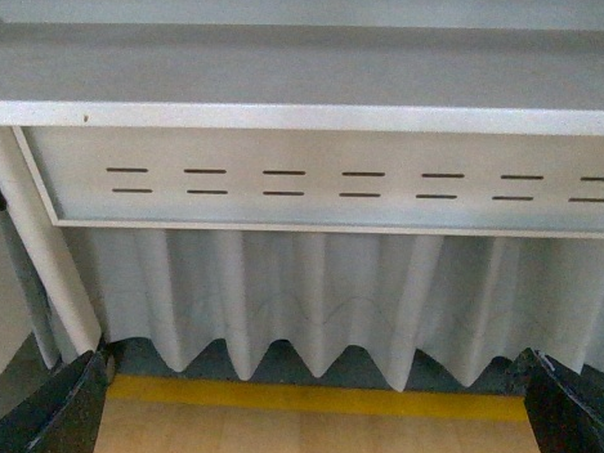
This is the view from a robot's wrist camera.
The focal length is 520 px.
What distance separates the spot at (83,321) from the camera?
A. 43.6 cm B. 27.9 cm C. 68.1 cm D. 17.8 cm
C
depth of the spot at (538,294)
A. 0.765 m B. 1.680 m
A
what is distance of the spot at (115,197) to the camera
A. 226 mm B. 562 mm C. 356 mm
B
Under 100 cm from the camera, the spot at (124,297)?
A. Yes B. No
A
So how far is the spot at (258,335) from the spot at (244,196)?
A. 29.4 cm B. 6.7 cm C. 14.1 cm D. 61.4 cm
A
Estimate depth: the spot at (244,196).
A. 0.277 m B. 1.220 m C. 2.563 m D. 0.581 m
D
